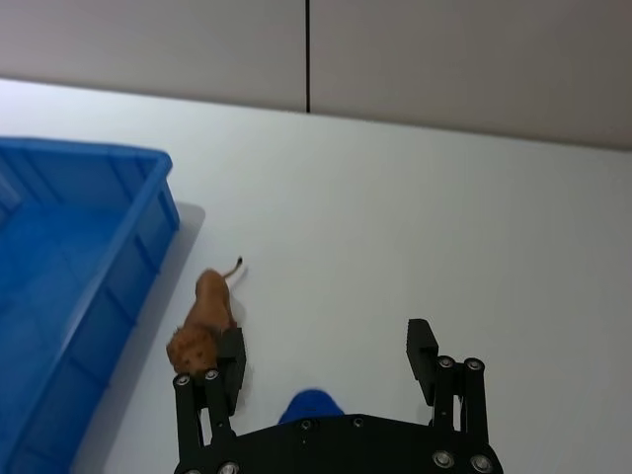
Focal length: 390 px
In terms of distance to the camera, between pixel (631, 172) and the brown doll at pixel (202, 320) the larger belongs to pixel (631, 172).
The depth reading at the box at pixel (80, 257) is thirty-three centimetres.
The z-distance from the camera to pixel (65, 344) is twenty-one centimetres.
